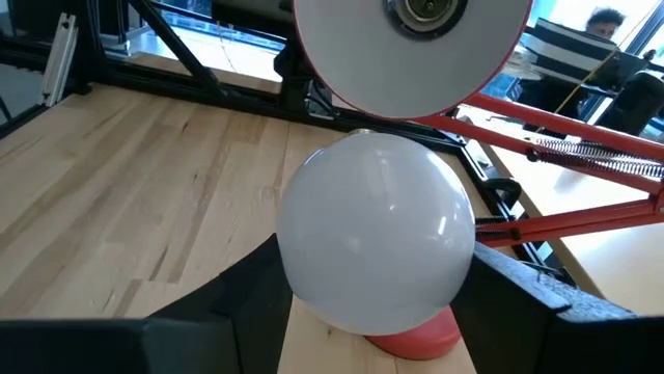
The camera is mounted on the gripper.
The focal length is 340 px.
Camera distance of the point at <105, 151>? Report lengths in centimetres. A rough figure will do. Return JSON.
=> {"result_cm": 46}
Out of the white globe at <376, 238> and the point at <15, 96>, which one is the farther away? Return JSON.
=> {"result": "point at <15, 96>"}
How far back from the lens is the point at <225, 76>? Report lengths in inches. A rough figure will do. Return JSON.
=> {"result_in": 29}
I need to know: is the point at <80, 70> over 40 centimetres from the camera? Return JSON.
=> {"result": true}
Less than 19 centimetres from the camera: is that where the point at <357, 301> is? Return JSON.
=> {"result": true}
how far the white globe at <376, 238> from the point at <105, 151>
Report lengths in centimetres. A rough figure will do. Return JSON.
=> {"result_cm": 51}
